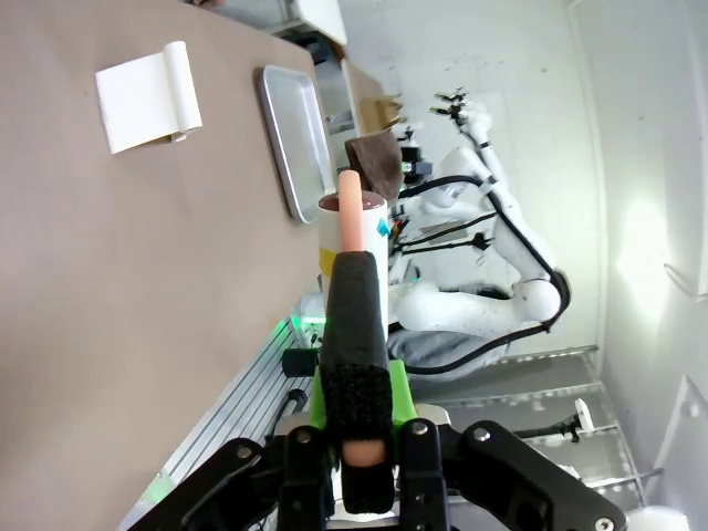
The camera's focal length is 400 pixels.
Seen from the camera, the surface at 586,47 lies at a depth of 9 feet.
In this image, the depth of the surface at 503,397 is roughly 13 feet.
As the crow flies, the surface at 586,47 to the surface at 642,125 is 4 feet.
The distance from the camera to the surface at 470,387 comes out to 14 feet.
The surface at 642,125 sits 7 feet from the camera.
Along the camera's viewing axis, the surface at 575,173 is 12 feet out.
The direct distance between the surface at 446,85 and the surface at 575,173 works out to 5 feet.
